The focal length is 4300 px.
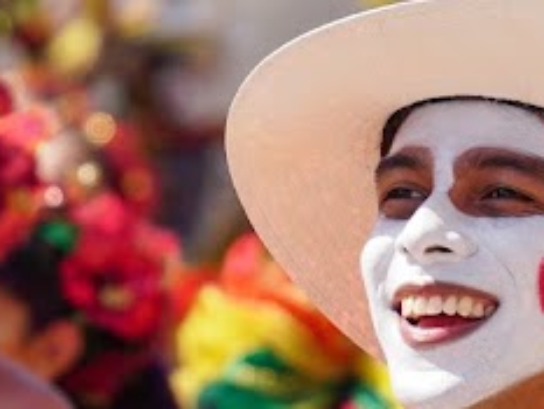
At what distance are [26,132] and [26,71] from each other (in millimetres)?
4134

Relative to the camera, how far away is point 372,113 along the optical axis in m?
4.61

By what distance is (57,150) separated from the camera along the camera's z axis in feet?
30.2

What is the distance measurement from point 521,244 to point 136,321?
14.7ft

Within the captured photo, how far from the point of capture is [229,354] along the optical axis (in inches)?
321

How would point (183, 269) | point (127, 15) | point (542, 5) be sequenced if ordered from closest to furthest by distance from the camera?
point (542, 5), point (183, 269), point (127, 15)

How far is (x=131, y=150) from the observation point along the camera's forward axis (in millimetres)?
10188

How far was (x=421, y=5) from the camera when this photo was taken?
14.4 feet

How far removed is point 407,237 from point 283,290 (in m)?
3.77

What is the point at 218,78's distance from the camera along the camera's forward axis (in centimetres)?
1452

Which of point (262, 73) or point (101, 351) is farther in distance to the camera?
point (101, 351)

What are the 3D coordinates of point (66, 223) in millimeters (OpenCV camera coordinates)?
(-419, 38, 8824)

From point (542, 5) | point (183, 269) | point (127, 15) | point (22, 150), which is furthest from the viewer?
point (127, 15)

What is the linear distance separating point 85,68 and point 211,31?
102cm

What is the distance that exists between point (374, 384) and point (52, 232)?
3.58 feet

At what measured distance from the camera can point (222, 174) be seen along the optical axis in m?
13.9

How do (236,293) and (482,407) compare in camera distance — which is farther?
(236,293)

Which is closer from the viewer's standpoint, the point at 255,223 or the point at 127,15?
the point at 255,223

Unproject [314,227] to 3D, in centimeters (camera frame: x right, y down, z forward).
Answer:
(5, 3, 481)

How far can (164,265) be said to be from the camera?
362 inches

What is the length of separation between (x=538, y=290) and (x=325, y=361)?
3.62 meters

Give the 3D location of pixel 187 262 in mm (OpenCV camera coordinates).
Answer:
(-241, 168, 12374)

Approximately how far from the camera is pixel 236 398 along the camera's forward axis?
805 cm
